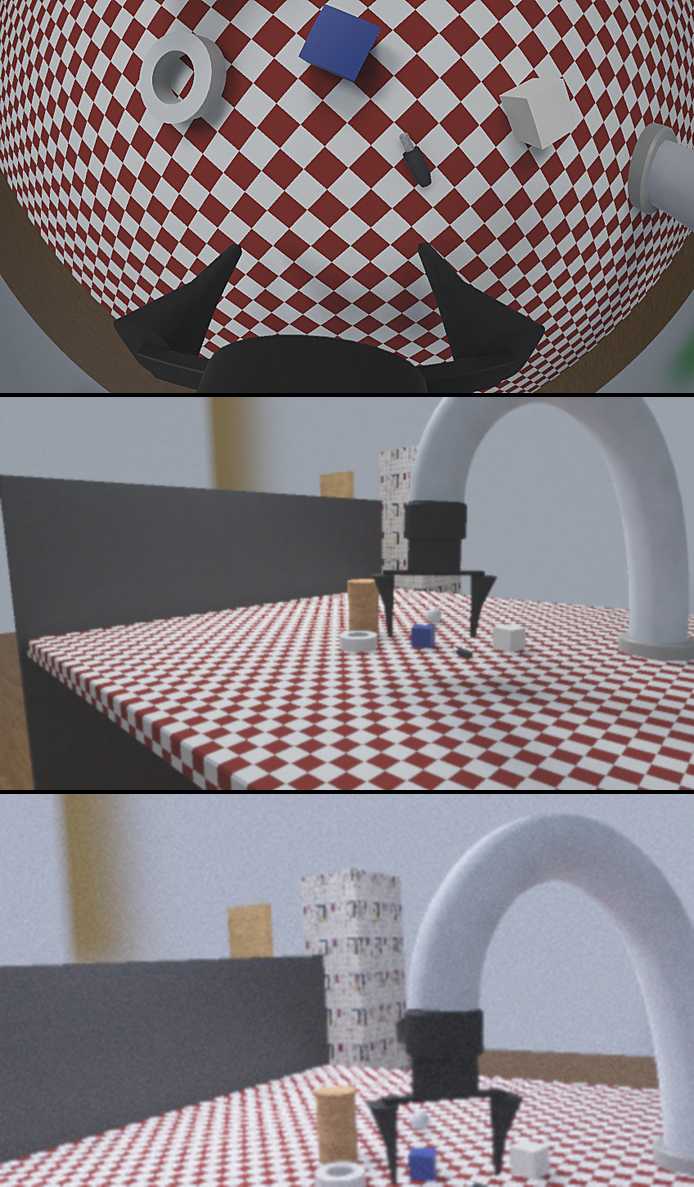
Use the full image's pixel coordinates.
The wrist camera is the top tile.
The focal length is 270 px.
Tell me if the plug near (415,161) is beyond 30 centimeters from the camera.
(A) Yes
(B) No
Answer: B
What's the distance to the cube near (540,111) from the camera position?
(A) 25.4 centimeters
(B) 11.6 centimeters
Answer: B
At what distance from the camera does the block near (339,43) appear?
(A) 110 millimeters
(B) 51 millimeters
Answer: A
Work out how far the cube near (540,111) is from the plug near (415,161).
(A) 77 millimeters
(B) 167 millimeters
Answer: A
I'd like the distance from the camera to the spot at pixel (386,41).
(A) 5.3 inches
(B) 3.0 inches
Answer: A
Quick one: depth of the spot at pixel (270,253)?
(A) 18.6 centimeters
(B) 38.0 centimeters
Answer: A
